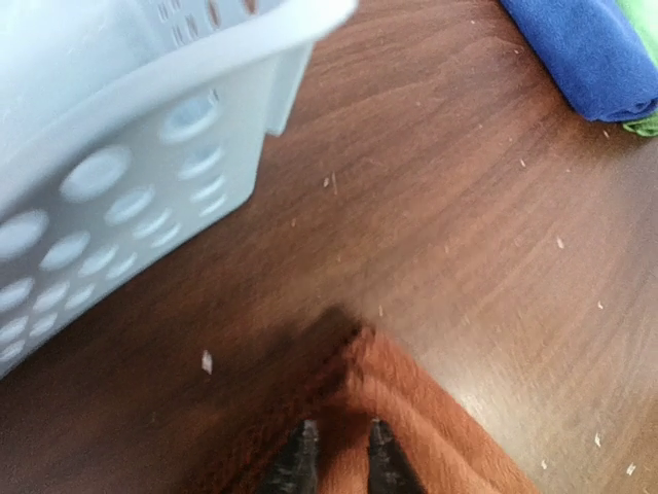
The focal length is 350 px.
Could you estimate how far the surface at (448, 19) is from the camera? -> 15.2 centimetres
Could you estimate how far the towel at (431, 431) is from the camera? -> 10.4 centimetres
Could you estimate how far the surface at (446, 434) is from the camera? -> 10.6 centimetres
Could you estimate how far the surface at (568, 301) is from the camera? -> 14.3 centimetres
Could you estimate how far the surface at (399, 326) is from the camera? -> 11.8 centimetres
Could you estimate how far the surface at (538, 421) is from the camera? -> 12.9 centimetres
